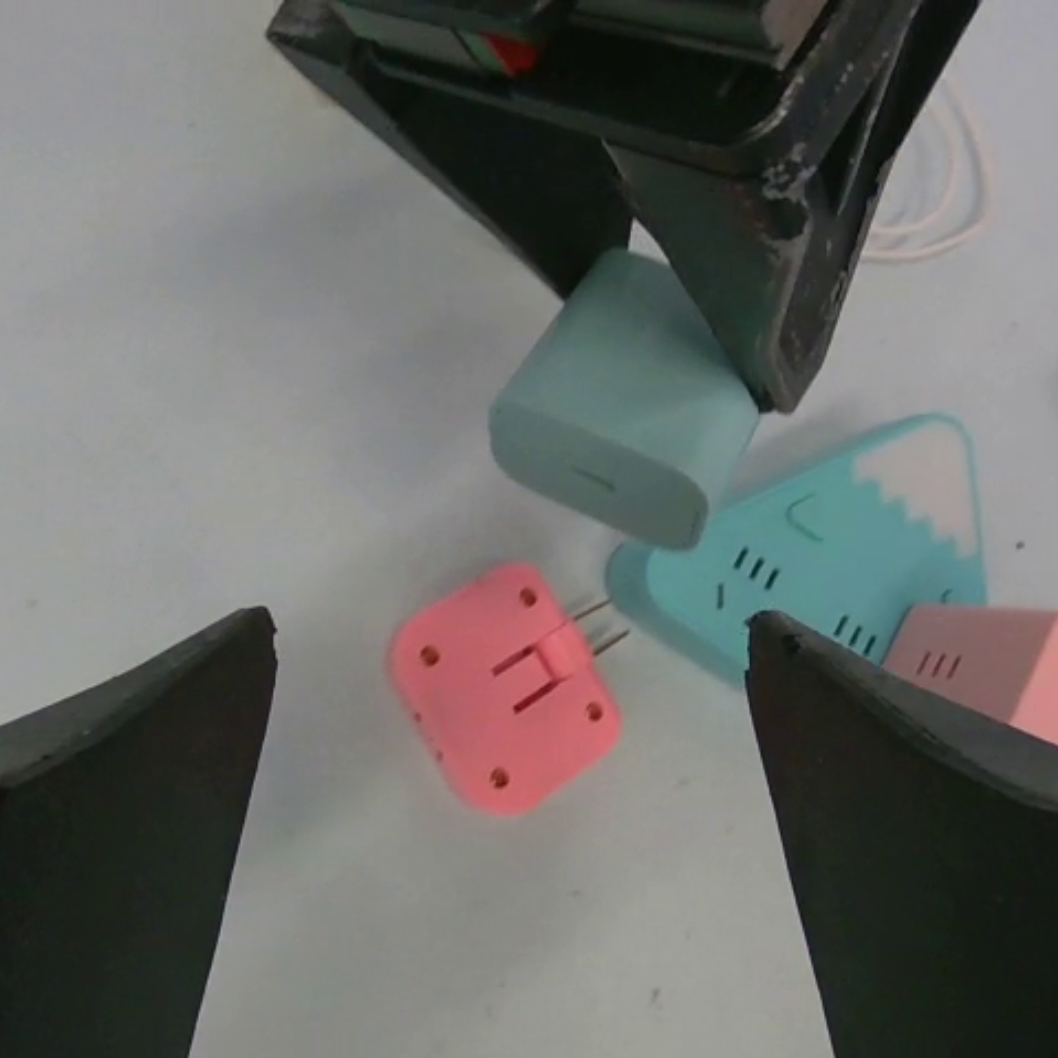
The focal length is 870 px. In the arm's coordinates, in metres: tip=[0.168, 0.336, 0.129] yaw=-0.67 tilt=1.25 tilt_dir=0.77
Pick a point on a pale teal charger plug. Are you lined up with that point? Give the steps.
Pale teal charger plug: at (624, 419)
Going straight down, the gripper lands at: (377, 714)
Error right in the picture ≈ 0.011 m
Error up in the picture ≈ 0.031 m
Picture right, in the arm's axes = (cos(yaw), sin(yaw)) = (cos(-0.67), sin(-0.67)) = (0.784, -0.621)
Picture up, in the arm's axes = (-sin(yaw), cos(yaw)) = (0.621, 0.784)
Move = error right * picture right + error up * picture up = 0.011 * (0.784, -0.621) + 0.031 * (0.621, 0.784) = (0.028, 0.017) m
New position = tip + move = (0.168, 0.336) + (0.028, 0.017) = (0.196, 0.353) m
Distance to move = sqrt(0.028^2 + 0.017^2) = 0.033 m
Lined up (within 0.02 m)? 0.033 >= 0.02, so no
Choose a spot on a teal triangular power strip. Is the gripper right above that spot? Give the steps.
Teal triangular power strip: at (869, 534)
Going straight down, the gripper lands at: (377, 714)
Error right in the picture ≈ 0.152 m
Error up in the picture ≈ 0.059 m
Picture right, in the arm's axes = (cos(yaw), sin(yaw)) = (cos(-0.67), sin(-0.67)) = (0.784, -0.621)
Picture up, in the arm's axes = (-sin(yaw), cos(yaw)) = (0.621, 0.784)
Move = error right * picture right + error up * picture up = 0.152 * (0.784, -0.621) + 0.059 * (0.621, 0.784) = (0.156, -0.048) m
New position = tip + move = (0.168, 0.336) + (0.156, -0.048) = (0.324, 0.288) m
Distance to move = sqrt(0.156^2 + (-0.048)^2) = 0.163 m
Lined up (within 0.02 m)? 0.163 >= 0.02, so no
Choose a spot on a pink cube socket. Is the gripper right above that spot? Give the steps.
Pink cube socket: at (1037, 671)
Going straight down, the gripper lands at: (377, 714)
Error right in the picture ≈ 0.156 m
Error up in the picture ≈ 0.006 m
Picture right, in the arm's axes = (cos(yaw), sin(yaw)) = (cos(-0.67), sin(-0.67)) = (0.784, -0.621)
Picture up, in the arm's axes = (-sin(yaw), cos(yaw)) = (0.621, 0.784)
Move = error right * picture right + error up * picture up = 0.156 * (0.784, -0.621) + 0.006 * (0.621, 0.784) = (0.126, -0.092) m
New position = tip + move = (0.168, 0.336) + (0.126, -0.092) = (0.294, 0.244) m
Distance to move = sqrt(0.126^2 + (-0.092)^2) = 0.156 m
Lined up (within 0.02 m)? 0.156 >= 0.02, so no
